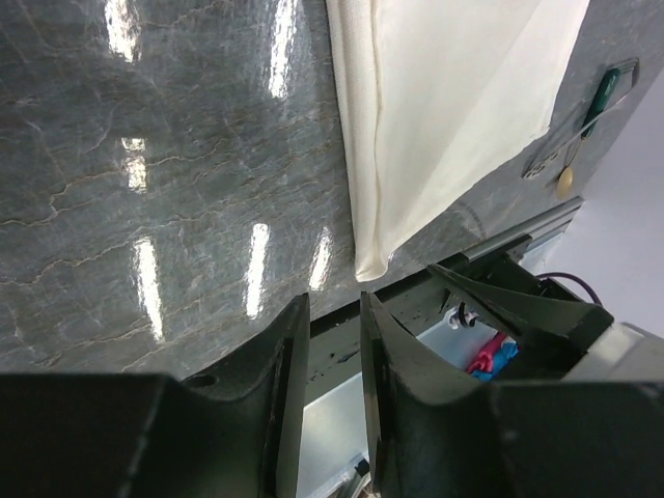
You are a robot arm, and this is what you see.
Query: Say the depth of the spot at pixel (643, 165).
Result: 0.643 meters
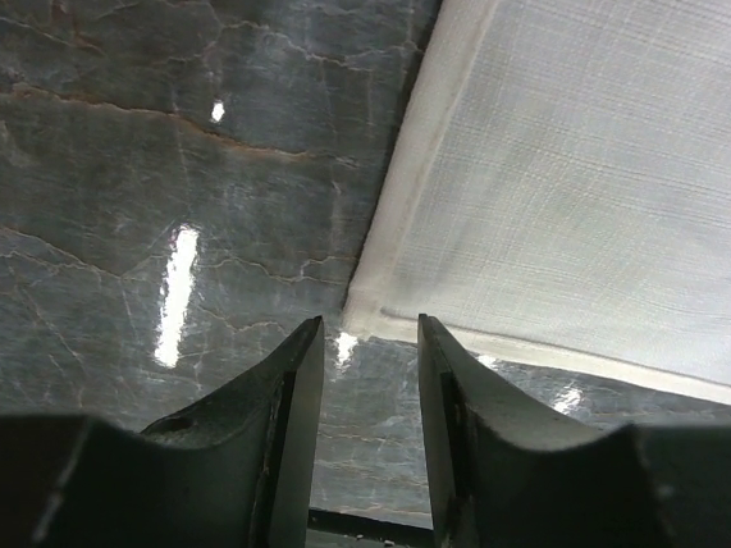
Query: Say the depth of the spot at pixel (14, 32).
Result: 0.111 meters
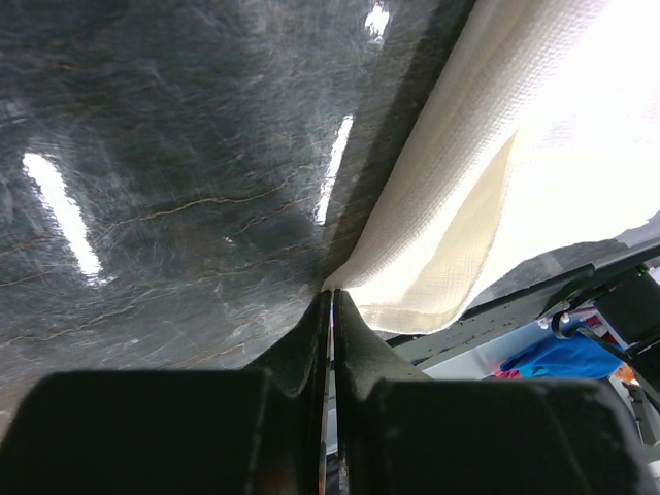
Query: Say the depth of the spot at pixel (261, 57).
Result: 0.068 meters
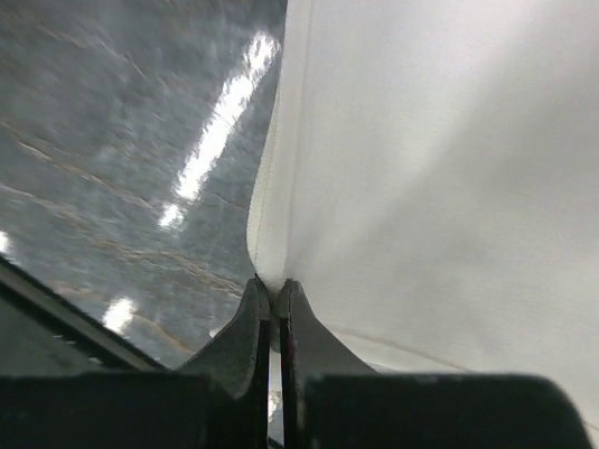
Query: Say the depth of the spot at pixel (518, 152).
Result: 0.173 meters
